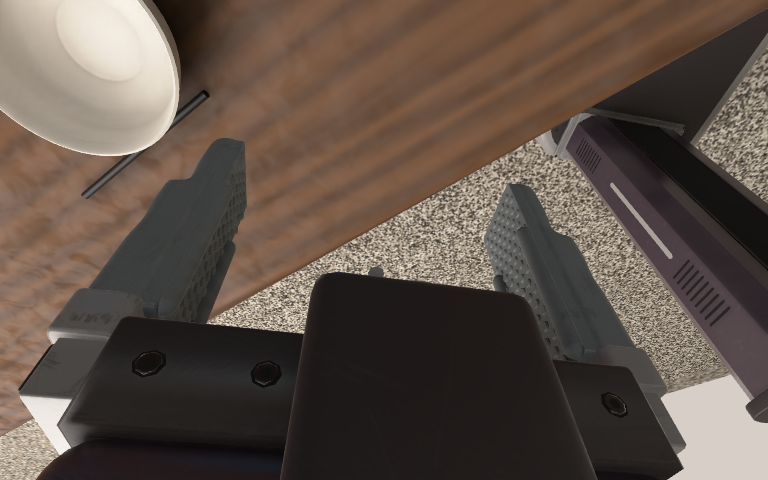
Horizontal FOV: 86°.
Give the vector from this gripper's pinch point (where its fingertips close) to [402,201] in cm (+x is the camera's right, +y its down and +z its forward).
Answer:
(2.1, -2.0, 24.9)

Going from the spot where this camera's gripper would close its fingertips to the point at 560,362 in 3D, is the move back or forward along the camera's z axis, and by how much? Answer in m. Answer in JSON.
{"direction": "back", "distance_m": 0.078}

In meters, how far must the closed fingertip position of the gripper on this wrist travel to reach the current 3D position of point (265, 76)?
0.224

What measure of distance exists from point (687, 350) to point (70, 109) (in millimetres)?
2367

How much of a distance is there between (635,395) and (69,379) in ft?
0.328

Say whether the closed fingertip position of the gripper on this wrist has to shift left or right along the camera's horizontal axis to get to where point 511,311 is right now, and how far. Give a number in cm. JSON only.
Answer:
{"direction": "right", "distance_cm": 2.1}

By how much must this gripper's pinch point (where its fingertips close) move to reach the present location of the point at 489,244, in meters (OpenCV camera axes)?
(0.045, 0.019, 0.005)

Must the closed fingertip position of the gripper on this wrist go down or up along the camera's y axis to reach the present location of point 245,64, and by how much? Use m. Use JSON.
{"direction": "up", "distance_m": 0.119}

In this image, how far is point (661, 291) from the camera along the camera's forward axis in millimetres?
1660

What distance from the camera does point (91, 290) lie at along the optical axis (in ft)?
0.270

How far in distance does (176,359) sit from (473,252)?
1.494 metres

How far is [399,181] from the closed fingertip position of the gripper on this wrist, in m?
0.238

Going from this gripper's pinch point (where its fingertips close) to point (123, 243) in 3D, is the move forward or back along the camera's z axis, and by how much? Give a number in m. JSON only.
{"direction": "back", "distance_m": 0.062}

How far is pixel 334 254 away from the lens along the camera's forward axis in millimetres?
1512

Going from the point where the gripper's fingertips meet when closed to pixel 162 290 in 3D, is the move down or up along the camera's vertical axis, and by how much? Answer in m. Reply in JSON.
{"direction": "down", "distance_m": 0.028}

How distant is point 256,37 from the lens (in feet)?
1.019

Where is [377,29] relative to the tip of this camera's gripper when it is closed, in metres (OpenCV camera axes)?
(-0.001, -0.139, 0.151)

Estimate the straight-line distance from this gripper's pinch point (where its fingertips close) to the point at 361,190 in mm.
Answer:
243

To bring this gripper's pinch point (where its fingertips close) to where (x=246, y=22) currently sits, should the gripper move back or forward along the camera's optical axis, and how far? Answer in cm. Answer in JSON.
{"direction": "forward", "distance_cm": 14.7}

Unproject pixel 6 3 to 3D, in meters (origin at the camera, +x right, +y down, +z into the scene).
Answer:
(-0.252, -0.158, 0.278)
